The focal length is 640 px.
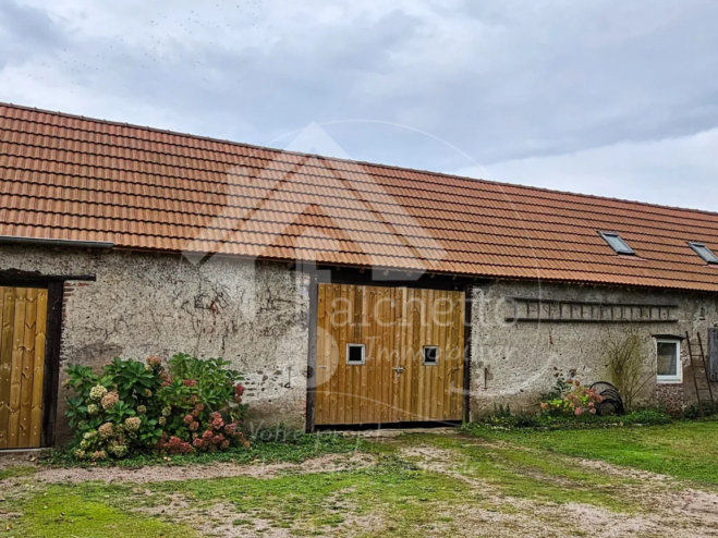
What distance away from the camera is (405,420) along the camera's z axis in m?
10.6

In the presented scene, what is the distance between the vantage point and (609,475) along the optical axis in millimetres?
7219

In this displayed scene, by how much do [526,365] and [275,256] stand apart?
496 cm

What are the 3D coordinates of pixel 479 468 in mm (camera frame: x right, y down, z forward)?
(1444, 2383, 7504)

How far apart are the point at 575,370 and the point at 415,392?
327 centimetres

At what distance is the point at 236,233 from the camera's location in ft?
32.5

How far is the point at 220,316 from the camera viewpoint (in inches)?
368

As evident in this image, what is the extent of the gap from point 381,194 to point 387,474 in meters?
6.68

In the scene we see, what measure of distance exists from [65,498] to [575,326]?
904cm

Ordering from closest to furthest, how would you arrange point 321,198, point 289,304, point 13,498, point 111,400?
point 13,498 → point 111,400 → point 289,304 → point 321,198

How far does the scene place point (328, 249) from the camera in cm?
1016

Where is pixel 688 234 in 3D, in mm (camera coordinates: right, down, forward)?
(8081, -824, 15673)

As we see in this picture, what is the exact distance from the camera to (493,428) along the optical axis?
34.8ft

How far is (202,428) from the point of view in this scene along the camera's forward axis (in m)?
8.30

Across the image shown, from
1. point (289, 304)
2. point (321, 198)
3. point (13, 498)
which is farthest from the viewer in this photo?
point (321, 198)

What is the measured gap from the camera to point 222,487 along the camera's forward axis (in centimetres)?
643

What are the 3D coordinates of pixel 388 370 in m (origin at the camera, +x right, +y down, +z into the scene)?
(0.49, 1.68, 10.44)

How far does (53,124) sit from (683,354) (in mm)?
12655

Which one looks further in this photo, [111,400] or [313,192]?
[313,192]

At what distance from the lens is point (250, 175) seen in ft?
38.3

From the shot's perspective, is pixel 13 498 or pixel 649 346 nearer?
pixel 13 498

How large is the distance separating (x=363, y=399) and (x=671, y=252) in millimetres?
8505

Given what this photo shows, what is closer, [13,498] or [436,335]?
[13,498]
